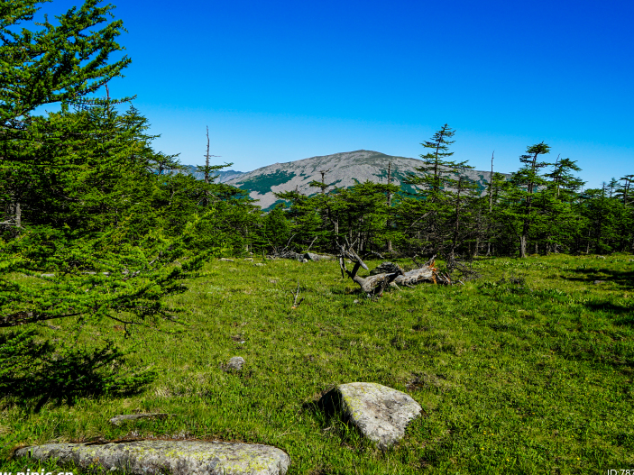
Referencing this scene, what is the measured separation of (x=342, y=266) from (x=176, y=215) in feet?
42.3

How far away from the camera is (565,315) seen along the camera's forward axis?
13641 mm

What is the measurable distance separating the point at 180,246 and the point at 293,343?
817cm

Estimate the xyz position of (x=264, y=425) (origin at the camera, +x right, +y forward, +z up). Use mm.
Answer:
(-1060, 7370, -3981)

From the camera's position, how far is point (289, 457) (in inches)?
236

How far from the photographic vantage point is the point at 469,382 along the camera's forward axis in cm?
945

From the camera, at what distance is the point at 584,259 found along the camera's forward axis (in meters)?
29.0

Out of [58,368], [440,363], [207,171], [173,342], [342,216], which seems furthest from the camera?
[342,216]

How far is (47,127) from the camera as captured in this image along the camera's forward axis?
5.00 m

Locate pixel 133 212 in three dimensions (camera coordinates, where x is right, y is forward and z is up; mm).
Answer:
(-7656, 15089, 1085)

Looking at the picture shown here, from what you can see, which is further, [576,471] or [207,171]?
[207,171]

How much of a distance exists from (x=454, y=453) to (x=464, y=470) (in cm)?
45

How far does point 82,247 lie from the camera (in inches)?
220

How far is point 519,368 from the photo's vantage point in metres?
10.1

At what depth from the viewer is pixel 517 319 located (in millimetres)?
13860

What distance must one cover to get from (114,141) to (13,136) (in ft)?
5.21

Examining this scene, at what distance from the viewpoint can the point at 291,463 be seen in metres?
6.07

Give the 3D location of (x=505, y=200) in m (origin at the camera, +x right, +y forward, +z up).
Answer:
(22.50, 38.41, 4.39)

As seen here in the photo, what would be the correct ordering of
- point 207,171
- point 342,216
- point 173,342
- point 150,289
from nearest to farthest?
1. point 150,289
2. point 173,342
3. point 207,171
4. point 342,216

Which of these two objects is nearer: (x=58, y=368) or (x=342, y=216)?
(x=58, y=368)

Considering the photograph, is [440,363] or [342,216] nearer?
[440,363]

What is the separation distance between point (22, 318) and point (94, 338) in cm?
733

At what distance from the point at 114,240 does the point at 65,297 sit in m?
3.78
